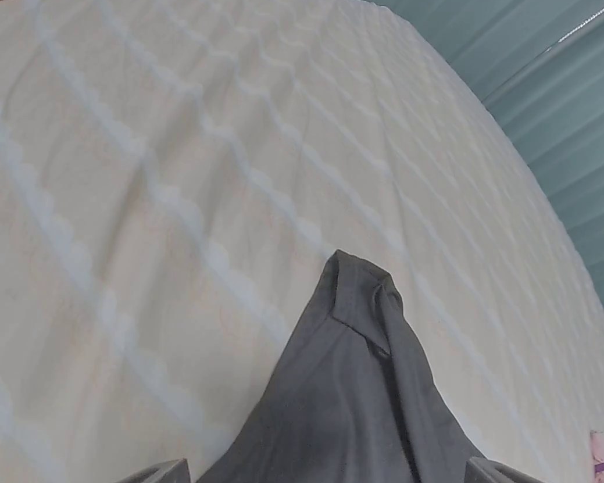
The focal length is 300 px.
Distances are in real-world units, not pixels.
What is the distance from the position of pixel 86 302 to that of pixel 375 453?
0.685 ft

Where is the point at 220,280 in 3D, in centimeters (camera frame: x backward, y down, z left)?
(-19.1, 2.4, 5.2)

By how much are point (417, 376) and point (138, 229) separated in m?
0.231

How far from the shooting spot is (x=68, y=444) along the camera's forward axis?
4.21 inches

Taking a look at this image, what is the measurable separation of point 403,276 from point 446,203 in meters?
0.179

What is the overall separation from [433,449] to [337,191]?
0.806 feet

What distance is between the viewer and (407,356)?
220mm

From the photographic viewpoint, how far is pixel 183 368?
0.507 ft

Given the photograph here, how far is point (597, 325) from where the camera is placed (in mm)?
674

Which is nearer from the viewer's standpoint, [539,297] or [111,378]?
[111,378]

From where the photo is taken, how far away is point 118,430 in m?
0.122

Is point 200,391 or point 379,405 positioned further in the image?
point 379,405

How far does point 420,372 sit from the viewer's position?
220 millimetres

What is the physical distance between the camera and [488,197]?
504mm

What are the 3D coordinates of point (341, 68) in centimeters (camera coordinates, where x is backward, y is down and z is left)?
(-44.8, -26.7, -5.5)

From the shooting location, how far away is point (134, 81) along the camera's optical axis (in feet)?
0.798

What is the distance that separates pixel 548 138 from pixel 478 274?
3.858ft

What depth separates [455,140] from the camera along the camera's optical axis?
54.9 centimetres

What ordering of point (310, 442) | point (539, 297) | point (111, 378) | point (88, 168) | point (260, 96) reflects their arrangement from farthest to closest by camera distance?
point (539, 297) → point (260, 96) → point (88, 168) → point (310, 442) → point (111, 378)

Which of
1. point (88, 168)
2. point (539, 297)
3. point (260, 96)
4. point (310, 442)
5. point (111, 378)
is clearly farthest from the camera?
point (539, 297)

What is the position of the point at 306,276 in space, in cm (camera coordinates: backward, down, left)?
(-22.4, 2.5, -0.3)

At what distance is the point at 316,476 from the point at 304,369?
2.73 inches
